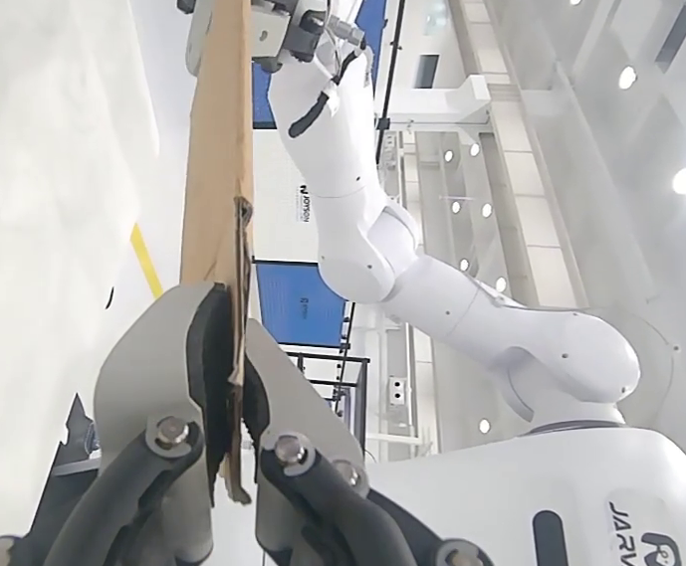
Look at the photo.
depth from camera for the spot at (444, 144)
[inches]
Close to 272.4 inches.
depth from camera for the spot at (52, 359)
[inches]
Close to 14.7 inches.
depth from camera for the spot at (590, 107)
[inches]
Close to 227.2 inches.
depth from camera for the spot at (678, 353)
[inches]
Close to 180.6 inches.
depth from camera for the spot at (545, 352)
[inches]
Close to 23.6 inches.
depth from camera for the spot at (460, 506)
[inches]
Close to 18.6 inches.
